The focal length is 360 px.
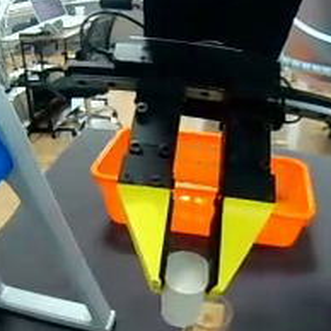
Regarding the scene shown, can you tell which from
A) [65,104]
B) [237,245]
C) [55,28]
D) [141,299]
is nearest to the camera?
[237,245]

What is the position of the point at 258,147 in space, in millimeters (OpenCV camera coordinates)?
(47, -10, 181)

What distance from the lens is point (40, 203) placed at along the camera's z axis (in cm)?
28.0

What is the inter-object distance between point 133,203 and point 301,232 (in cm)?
40.4

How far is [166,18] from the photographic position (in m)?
0.184

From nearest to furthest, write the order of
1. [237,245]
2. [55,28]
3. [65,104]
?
[237,245] < [55,28] < [65,104]

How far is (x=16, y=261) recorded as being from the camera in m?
0.448

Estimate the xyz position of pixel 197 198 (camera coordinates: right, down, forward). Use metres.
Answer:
(0.039, 0.041, 0.448)

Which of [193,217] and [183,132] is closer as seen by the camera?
[193,217]

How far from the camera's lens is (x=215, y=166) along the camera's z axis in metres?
0.576

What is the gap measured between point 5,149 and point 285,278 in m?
0.357

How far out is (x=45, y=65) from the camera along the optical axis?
7.948 ft

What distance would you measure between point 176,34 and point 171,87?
32 millimetres

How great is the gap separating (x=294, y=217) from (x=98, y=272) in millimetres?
256

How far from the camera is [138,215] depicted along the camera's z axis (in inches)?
6.48

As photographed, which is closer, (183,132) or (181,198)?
(181,198)

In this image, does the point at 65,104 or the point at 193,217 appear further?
the point at 65,104

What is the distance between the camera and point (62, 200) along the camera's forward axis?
1.846 feet

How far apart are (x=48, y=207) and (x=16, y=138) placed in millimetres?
65

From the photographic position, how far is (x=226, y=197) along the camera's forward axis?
168mm

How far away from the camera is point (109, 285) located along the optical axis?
0.416 m

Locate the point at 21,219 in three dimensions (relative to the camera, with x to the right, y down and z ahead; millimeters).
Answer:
(-223, 75, 524)

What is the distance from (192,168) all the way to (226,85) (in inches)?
15.90
